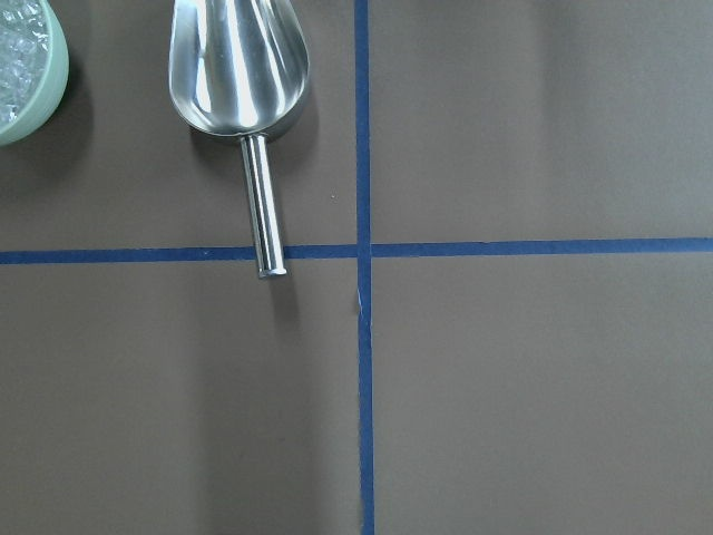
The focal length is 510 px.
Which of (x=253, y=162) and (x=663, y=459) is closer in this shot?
(x=253, y=162)

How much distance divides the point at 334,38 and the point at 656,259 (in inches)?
11.27

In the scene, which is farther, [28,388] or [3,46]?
[28,388]

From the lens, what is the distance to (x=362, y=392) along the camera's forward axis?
379 mm

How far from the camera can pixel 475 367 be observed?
1.235 ft

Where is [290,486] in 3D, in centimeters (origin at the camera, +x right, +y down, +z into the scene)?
(-5.0, 16.3, 38.0)

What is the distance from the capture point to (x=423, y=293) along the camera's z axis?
37.9 cm

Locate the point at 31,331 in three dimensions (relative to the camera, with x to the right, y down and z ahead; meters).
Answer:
(-0.248, 0.050, 0.391)

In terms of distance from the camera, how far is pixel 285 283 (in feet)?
1.26

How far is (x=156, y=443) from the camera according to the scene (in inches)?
15.16

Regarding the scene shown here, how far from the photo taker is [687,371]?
0.37 metres

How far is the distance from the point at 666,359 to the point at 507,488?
148 mm

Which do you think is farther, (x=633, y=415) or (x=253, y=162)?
(x=633, y=415)

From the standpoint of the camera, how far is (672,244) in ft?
1.22

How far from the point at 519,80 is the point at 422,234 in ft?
0.44

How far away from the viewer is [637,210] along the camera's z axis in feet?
1.23

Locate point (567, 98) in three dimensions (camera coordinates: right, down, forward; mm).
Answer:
(154, -123, 377)

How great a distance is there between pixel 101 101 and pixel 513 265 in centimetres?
33.3

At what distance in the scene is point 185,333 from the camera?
38.6cm

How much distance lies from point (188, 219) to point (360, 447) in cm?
21.3

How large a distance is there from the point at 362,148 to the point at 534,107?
5.09 inches
